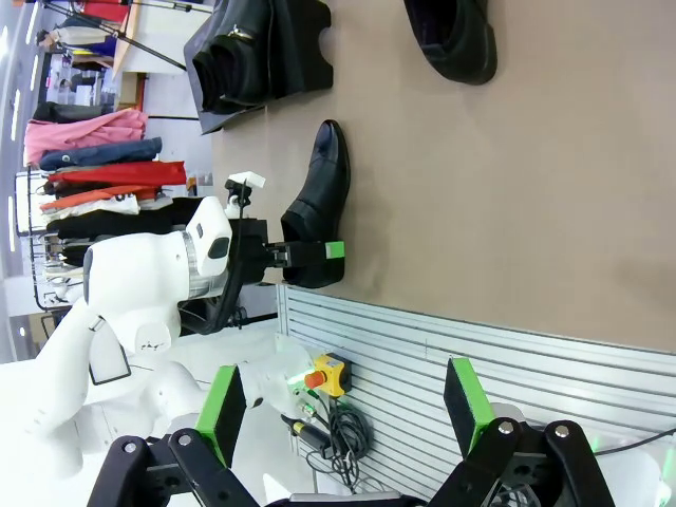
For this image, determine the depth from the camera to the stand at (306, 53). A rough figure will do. ~56 cm
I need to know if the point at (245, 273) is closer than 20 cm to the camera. no
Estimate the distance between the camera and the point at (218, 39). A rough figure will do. ~53 cm
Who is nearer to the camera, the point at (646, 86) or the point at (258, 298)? the point at (646, 86)
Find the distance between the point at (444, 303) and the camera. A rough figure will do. ~50 cm
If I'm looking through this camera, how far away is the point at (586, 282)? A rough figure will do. ~35 cm
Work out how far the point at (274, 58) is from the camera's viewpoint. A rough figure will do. ~57 cm
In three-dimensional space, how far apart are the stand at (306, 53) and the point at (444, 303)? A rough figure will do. ~44 cm
